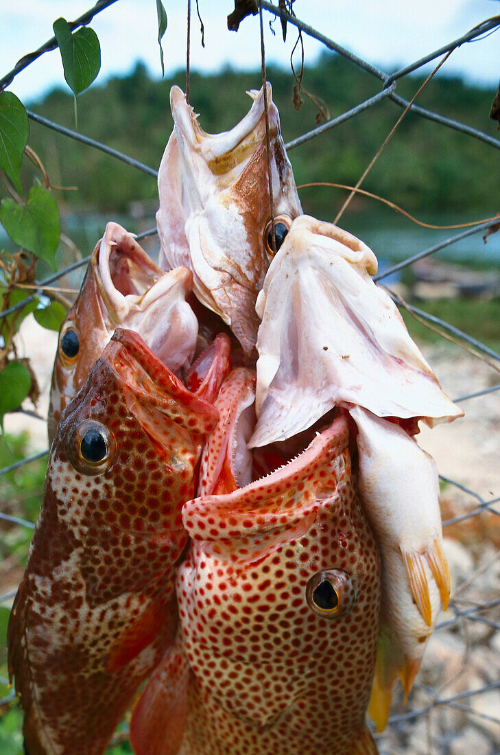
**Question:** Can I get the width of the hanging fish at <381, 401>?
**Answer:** Approx. 3.4 inches

